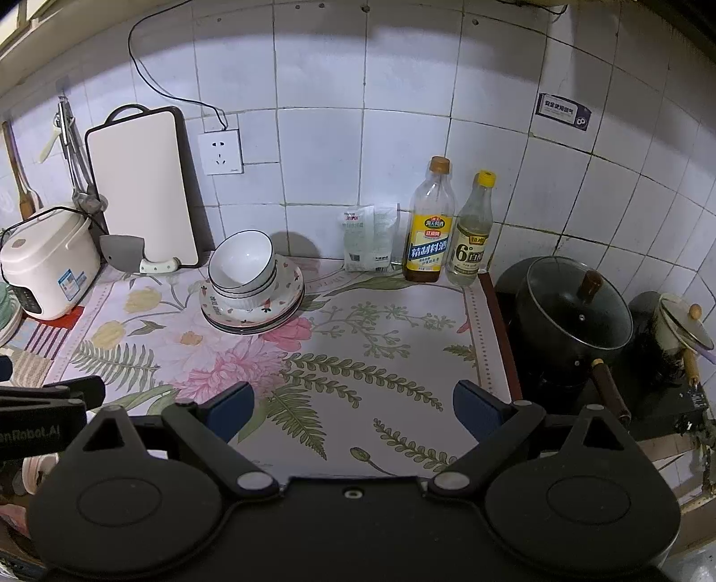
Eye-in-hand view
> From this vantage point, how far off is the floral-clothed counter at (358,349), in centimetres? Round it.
58 cm
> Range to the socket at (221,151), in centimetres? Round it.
57 cm
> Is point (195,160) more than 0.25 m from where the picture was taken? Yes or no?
Yes
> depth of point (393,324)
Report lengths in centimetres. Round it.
62 cm
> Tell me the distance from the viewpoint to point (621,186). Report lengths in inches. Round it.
20 in
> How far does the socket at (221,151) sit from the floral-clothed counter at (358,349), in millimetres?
463 mm
